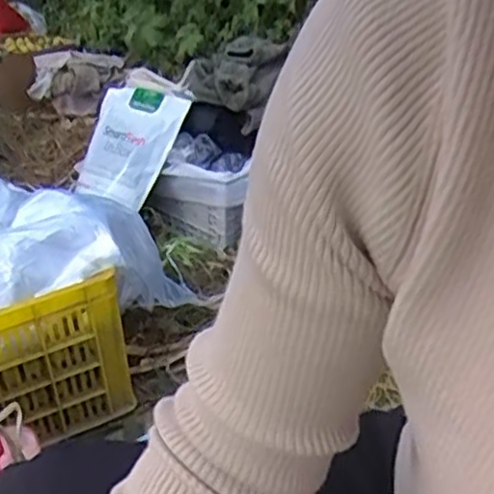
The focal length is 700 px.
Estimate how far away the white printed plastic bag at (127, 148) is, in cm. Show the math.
Opposite edges: (156, 89), (114, 201)
Physical size ≈ 30.2 cm
Size in the image = √((156 - 114)² + (201 - 89)²) = 120 px
Distance from the camera = focal length × physical size / size in the image = 700 × 30.2 / 120 = 176.2 cm
